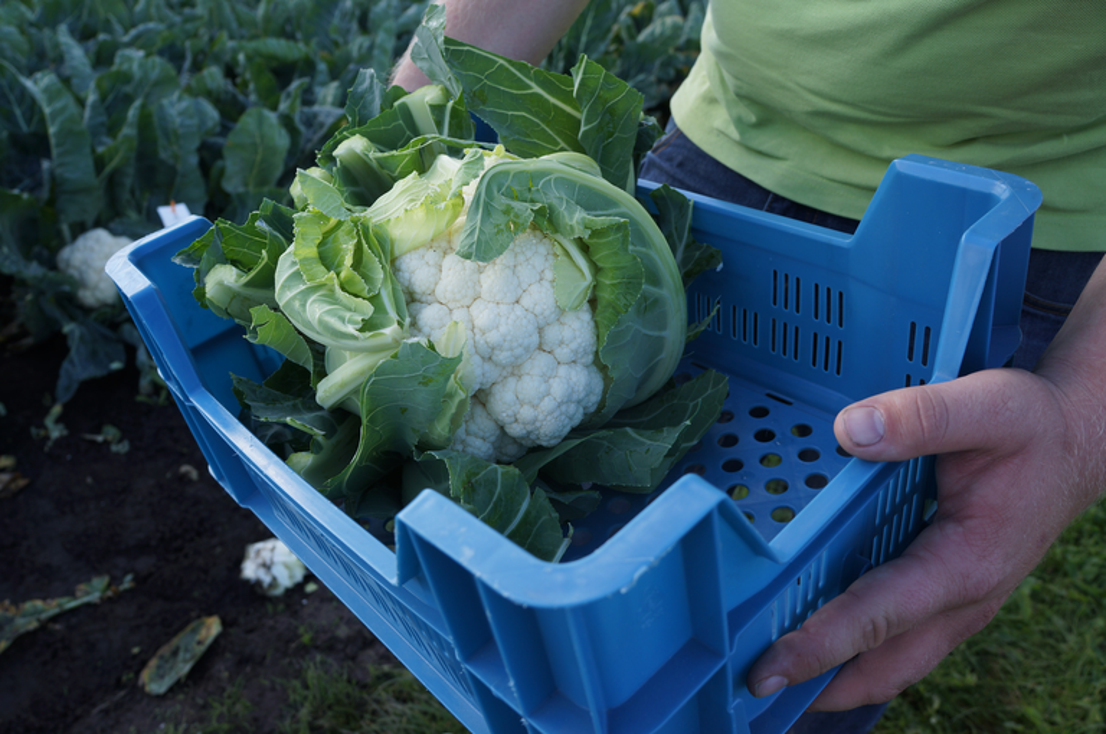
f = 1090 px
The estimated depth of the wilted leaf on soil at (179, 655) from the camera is 4.1 ft.
